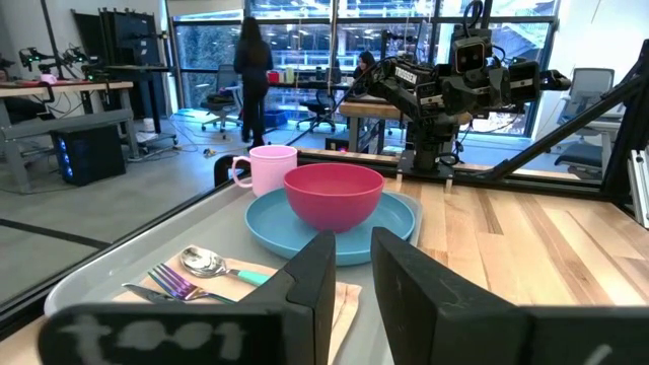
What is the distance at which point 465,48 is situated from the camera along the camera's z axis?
0.529 m

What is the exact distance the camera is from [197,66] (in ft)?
15.583

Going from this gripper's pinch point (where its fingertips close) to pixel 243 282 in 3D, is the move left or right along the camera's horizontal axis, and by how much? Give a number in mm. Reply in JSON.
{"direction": "left", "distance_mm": 105}

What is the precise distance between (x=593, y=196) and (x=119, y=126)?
4174mm

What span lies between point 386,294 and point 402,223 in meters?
0.425

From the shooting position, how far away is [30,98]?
9.429ft

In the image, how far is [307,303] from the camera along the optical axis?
0.198 ft

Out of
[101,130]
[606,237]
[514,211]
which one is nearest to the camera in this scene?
[606,237]

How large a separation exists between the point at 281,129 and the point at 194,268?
13.192 ft

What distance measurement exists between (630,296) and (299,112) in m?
4.045

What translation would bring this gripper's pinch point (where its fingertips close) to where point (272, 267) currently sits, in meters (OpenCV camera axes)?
(-0.079, 0.083, 0.302)

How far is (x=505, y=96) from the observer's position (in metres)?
0.509

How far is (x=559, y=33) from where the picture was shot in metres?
3.698

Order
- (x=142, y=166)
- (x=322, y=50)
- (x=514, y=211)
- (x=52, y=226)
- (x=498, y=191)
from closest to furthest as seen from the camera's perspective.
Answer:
1. (x=514, y=211)
2. (x=498, y=191)
3. (x=52, y=226)
4. (x=142, y=166)
5. (x=322, y=50)

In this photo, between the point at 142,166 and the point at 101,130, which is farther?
the point at 142,166

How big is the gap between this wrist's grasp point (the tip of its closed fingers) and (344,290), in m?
0.259

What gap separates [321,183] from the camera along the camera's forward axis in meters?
0.544

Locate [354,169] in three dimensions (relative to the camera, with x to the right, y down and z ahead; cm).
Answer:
(4.5, -2.7, 54.3)

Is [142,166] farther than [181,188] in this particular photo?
Yes

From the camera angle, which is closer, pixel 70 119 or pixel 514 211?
pixel 514 211

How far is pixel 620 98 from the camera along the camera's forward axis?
0.625m

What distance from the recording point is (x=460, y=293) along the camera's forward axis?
6.4 cm

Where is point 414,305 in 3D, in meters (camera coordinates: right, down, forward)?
(0.018, 0.025, 0.069)

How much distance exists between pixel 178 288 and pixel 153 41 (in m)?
4.211

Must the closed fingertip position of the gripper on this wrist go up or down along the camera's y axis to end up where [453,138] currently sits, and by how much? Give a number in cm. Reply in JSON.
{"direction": "up", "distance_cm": 12.1}

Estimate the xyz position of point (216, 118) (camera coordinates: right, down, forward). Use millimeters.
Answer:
(-1625, -997, 4815)

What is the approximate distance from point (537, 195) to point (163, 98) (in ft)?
15.764
